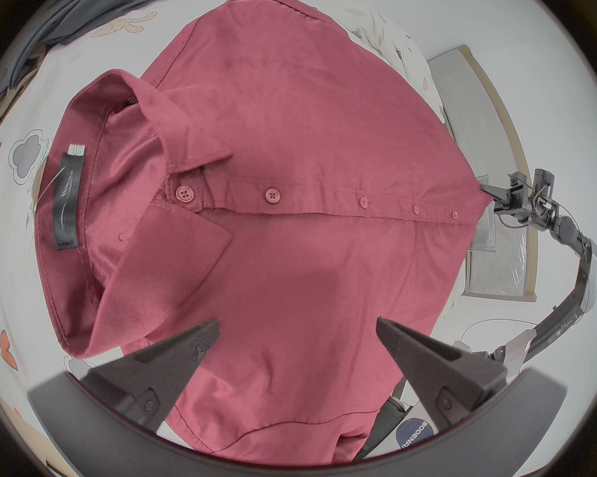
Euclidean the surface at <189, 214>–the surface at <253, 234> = 46 mm
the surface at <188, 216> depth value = 96 mm
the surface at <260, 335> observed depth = 113 mm
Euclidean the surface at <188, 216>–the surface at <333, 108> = 162 mm
